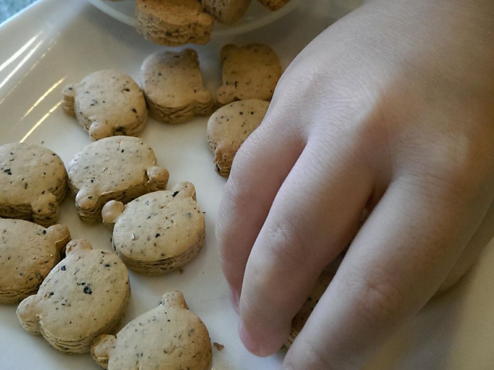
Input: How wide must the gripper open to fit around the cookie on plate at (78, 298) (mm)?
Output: ~28 millimetres.
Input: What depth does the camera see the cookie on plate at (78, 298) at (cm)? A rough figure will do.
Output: ~20 centimetres.
